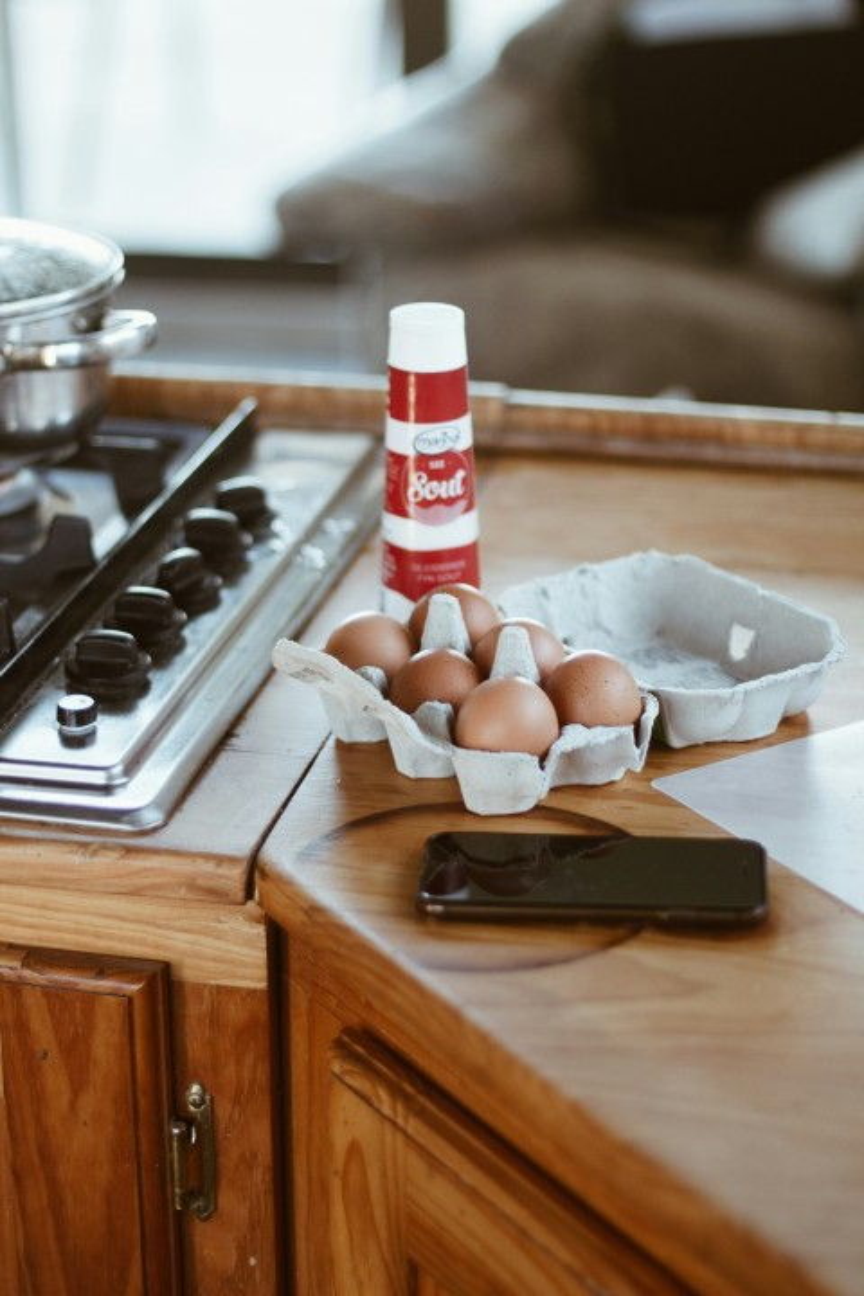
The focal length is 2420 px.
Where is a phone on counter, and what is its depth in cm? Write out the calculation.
Location: (593, 879)
Edge pixels: (423, 872), (765, 882)
Apparent span = √((765 − 423)² + (882 − 872)²) = 342 px
Actual span ≈ 13.8 cm
Depth = focal length × actual span / apparent span = 2420 × 13.8 / 342 = 97.6 cm
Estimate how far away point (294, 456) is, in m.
1.447
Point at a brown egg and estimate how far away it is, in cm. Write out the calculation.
Location: (506, 717)
Edge pixels: (456, 717), (557, 719)
Apparent span = √((557 − 456)² + (719 − 717)²) = 101 px
Actual span ≈ 4.3 cm
Depth = focal length × actual span / apparent span = 2420 × 4.3 / 101 = 103.0 cm
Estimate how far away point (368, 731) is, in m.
1.094
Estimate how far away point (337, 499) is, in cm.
138.7
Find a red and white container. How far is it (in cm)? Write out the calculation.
Location: (429, 458)
Edge pixels: (404, 616), (429, 303)
Apparent span = √((429 − 404)² + (616 − 303)²) = 314 px
Actual span ≈ 15.2 cm
Depth = focal length × actual span / apparent span = 2420 × 15.2 / 314 = 117.1 cm
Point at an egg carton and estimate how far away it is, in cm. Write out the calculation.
Location: (436, 724)
Edge pixels: (274, 663), (641, 767)
Apparent span = √((641 − 274)² + (767 − 663)²) = 381 px
Actual span ≈ 16.5 cm
Depth = focal length × actual span / apparent span = 2420 × 16.5 / 381 = 104.8 cm
